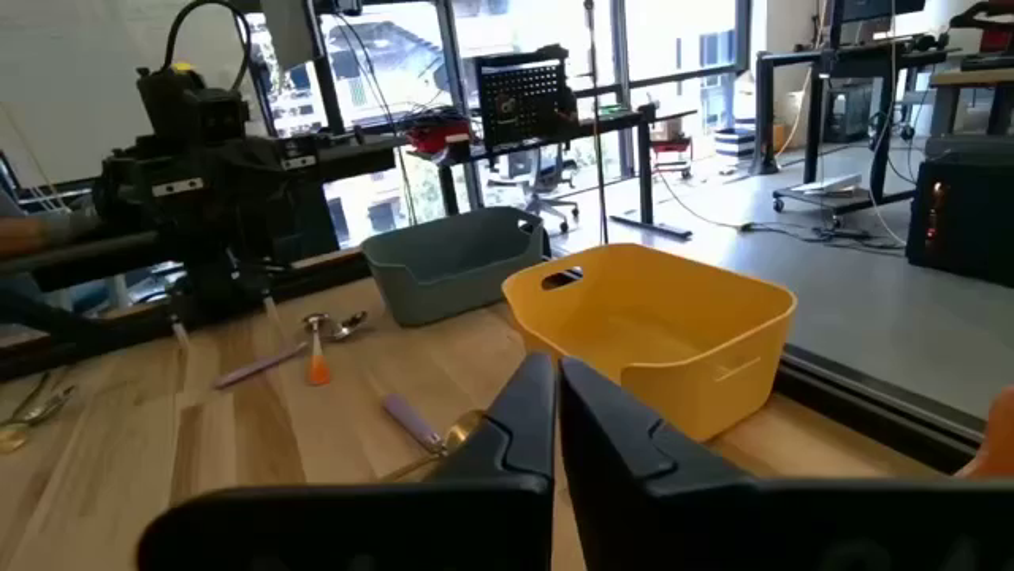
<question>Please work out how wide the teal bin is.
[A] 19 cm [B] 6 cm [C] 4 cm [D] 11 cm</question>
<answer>A</answer>
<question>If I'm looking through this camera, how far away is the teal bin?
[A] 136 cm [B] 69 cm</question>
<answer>B</answer>
